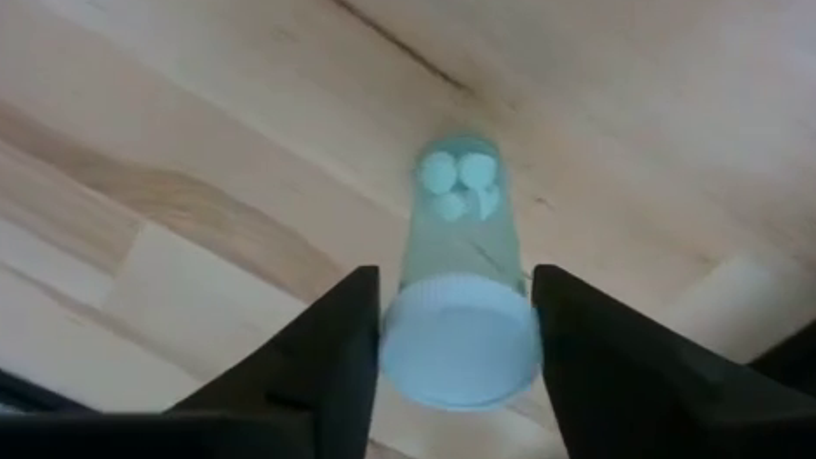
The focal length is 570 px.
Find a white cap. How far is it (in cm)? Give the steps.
Location: (460, 345)
Endpoints: (383, 341), (540, 341)
Apparent size = 540 - 383 = 157 px
Physical size ≈ 2.6 cm
Depth = focal length · physical size / apparent size = 570 · 2.6 / 157 = 9.4 cm
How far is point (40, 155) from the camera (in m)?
0.16
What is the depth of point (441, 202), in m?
0.13
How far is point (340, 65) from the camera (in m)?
0.13
